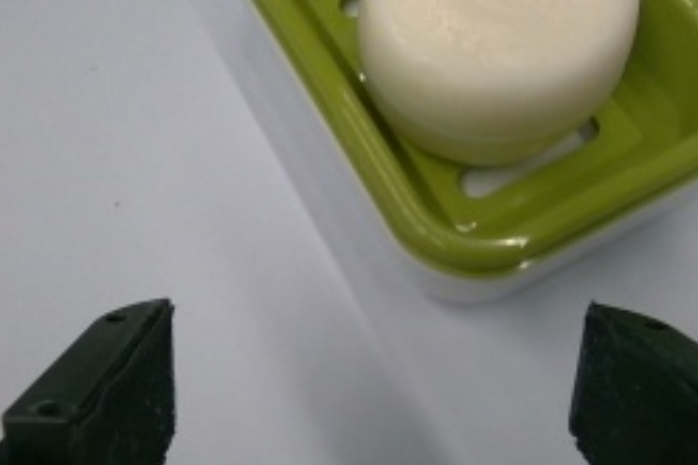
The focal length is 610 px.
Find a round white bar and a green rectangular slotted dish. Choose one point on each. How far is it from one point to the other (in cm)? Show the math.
Round white bar: at (496, 43), depth ≈ 13.2 cm
Green rectangular slotted dish: at (690, 111), depth ≈ 15.3 cm
Offset across the image ≈ 5.6 cm
Depth offset = 15.3 − 13.2 = 2.1 cm
Distance = √(offset across the image² + depth offset²) = √(5.6² + 2.1²) = 6.0 cm
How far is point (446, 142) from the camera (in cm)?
15.0
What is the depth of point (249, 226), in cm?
17.7
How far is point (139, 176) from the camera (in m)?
0.187
